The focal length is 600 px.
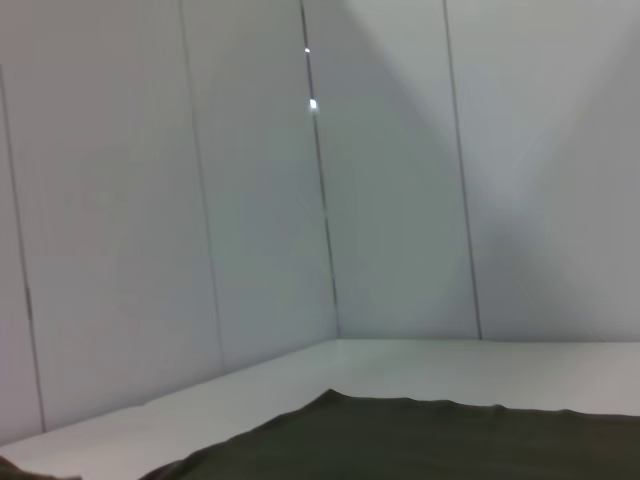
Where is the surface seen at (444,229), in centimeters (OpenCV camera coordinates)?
(26.4, -3.0, 134.7)

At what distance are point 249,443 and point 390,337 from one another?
73.9cm

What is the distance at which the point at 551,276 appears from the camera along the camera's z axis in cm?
120.8

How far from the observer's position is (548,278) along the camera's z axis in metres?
1.212

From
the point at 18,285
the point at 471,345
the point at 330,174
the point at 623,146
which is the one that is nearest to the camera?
the point at 18,285

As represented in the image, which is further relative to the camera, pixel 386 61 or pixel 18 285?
pixel 386 61

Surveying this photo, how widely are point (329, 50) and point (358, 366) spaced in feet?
2.545

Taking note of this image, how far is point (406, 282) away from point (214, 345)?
0.472 meters

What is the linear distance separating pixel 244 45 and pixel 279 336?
0.662m

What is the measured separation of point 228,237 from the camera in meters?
1.285

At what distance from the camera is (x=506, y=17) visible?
1204 millimetres

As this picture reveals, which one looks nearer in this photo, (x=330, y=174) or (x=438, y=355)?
(x=438, y=355)

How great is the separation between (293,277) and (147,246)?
1.345 feet

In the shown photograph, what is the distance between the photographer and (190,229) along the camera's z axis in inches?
47.46

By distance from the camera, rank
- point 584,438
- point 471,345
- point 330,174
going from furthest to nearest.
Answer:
1. point 330,174
2. point 471,345
3. point 584,438

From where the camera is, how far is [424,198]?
137.0 cm

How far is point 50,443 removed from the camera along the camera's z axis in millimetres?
884

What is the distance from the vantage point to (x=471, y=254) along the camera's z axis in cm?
131.0

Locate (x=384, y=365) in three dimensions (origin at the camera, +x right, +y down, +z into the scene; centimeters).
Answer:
(11.4, 23.8, 117.6)

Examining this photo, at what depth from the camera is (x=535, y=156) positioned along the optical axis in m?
1.200

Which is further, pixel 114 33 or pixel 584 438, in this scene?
pixel 114 33

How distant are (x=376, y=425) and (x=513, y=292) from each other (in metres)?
0.582

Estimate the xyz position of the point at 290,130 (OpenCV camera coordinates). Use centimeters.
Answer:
(-8.5, -27.2, 146.4)
